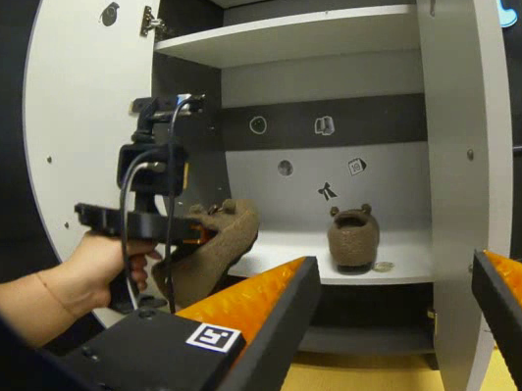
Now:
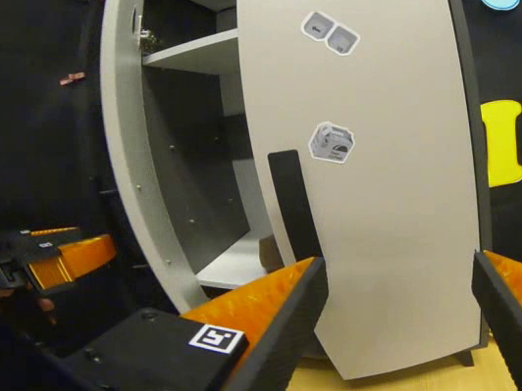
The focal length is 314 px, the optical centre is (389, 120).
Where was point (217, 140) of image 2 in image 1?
[212, 130]
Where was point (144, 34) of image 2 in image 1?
[157, 22]
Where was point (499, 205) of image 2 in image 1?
hidden
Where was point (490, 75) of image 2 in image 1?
hidden
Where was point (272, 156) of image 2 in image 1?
moved
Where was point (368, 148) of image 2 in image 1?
moved
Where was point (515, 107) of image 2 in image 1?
hidden
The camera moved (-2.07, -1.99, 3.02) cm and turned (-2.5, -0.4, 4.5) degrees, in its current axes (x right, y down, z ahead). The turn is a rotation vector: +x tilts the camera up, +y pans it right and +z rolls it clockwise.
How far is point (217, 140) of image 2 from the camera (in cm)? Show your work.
Same point in image 1: (212, 130)
Lens distortion: too large to triangulate
Depth ≈ 63.1 cm
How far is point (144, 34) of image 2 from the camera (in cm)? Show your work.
Same point in image 1: (157, 22)
Lens distortion: too large to triangulate
Depth ≈ 37.4 cm
